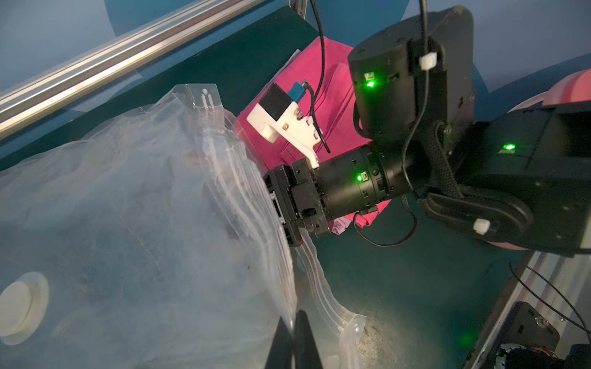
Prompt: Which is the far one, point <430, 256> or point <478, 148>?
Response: Point <430, 256>

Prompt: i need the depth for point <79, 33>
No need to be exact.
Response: 0.31 metres

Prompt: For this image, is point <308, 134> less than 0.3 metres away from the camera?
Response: Yes

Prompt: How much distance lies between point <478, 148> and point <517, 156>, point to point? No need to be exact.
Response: 0.02 metres

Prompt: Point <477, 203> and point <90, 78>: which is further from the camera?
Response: Point <90, 78>

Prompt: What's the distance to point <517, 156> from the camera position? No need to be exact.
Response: 0.12 metres

